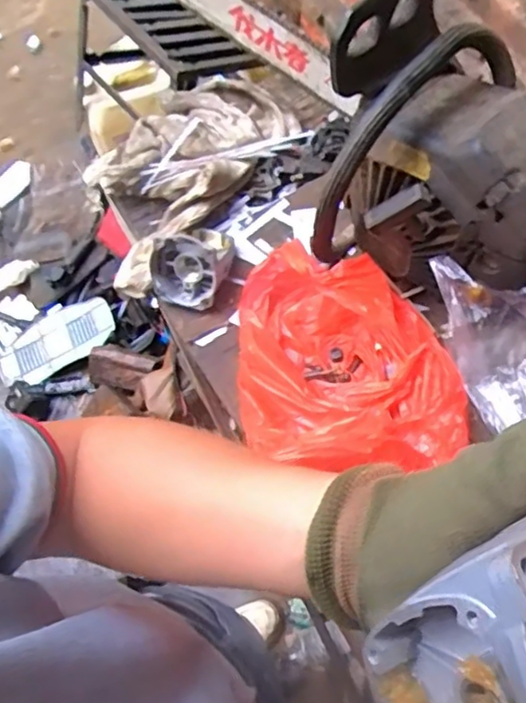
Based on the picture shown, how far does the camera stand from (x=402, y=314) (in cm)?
70.9

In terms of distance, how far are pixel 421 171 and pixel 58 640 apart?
1.721ft

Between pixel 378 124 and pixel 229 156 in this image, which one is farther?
pixel 229 156

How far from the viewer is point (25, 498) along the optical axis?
322 millimetres

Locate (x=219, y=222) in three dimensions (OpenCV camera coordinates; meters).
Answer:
(-0.057, -0.173, 0.840)

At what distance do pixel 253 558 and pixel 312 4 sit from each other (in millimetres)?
1426

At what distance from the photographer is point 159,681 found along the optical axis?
1.217 ft

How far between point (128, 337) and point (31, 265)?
16.94 inches

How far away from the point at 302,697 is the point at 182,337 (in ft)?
3.019

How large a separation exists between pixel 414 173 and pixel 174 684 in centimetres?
50.7

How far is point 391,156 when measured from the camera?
66.5 centimetres

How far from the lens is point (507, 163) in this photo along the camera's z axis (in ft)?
1.889

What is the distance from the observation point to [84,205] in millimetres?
1934

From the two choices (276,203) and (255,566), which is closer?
(255,566)

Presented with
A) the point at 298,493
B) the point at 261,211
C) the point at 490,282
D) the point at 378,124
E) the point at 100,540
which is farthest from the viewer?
the point at 261,211

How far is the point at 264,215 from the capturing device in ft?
2.745

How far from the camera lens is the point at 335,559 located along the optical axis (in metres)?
0.253

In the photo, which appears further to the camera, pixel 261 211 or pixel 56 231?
pixel 56 231

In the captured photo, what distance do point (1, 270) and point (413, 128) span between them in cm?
157.8

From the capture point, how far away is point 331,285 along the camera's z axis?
68.8 cm

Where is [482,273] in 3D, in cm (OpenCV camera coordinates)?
(23.9, -8.5, 66.3)

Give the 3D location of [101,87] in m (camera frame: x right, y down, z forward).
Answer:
(-0.428, -0.704, 1.695)

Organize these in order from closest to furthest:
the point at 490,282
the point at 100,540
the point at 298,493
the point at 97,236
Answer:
1. the point at 298,493
2. the point at 100,540
3. the point at 490,282
4. the point at 97,236
